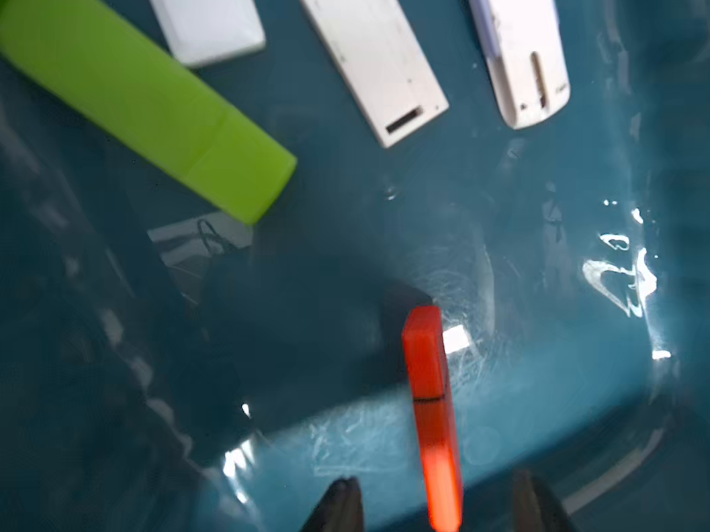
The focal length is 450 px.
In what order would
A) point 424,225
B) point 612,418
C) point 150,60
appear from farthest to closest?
point 612,418 → point 424,225 → point 150,60

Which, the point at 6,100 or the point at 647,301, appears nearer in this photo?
the point at 6,100

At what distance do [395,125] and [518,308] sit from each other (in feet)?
0.194

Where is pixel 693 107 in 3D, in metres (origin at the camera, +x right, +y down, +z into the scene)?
(0.079, -0.035, 0.092)

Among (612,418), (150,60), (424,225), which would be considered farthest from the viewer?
(612,418)

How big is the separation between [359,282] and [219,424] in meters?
0.046

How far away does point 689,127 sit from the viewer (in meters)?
0.095

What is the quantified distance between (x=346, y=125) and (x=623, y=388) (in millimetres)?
113

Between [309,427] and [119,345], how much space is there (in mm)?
47

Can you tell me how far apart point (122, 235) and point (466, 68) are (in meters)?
0.084

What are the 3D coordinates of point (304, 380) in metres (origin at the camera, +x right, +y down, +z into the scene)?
(-0.011, 0.027, 0.120)

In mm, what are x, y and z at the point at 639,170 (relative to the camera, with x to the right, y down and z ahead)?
(78, -25, 112)

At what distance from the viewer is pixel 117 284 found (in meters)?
0.109

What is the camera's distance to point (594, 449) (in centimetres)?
13.7

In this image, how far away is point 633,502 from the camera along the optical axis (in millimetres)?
129

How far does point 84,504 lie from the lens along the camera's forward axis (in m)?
0.099

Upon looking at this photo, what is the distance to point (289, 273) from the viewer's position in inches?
4.45

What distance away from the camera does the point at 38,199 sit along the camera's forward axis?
0.104m

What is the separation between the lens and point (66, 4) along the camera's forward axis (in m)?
0.090

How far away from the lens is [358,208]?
0.111 meters

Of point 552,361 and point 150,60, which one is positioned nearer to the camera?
point 150,60

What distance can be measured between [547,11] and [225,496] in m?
0.134
